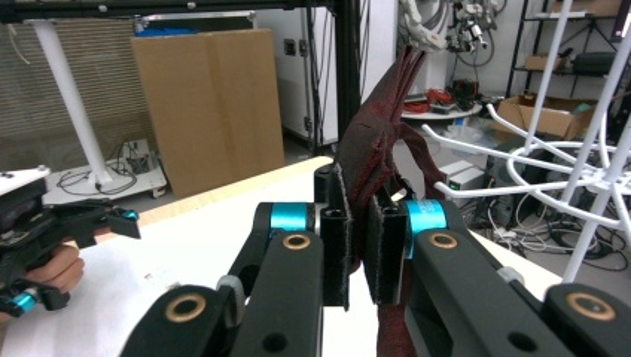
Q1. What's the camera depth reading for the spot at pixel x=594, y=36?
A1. 2.62 meters

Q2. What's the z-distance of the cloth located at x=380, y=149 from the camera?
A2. 0.10 meters

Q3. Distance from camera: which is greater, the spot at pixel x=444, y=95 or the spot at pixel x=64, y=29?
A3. the spot at pixel x=444, y=95

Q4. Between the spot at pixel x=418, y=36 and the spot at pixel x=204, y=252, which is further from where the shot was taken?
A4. the spot at pixel x=418, y=36

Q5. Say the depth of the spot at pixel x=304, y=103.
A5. 2.39 meters

